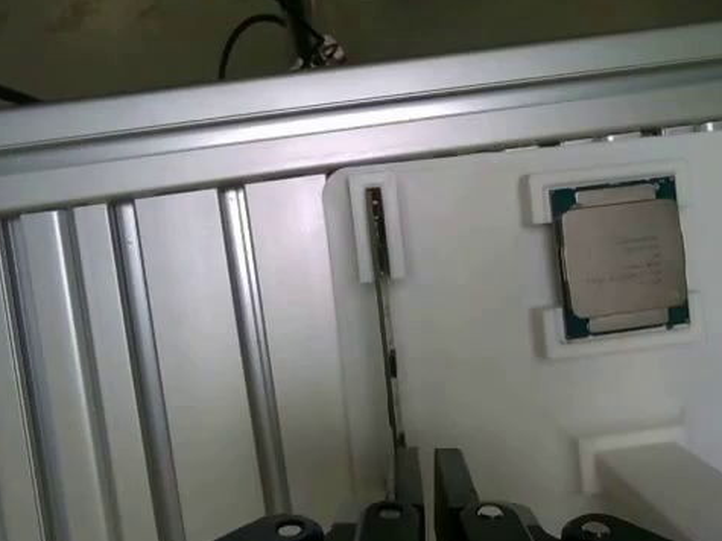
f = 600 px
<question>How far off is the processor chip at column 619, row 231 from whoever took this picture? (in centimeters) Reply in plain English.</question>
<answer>The processor chip at column 619, row 231 has a depth from the camera of 20.5 cm.</answer>
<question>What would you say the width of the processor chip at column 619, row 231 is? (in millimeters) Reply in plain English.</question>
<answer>The real width of the processor chip at column 619, row 231 is roughly 43 mm.</answer>
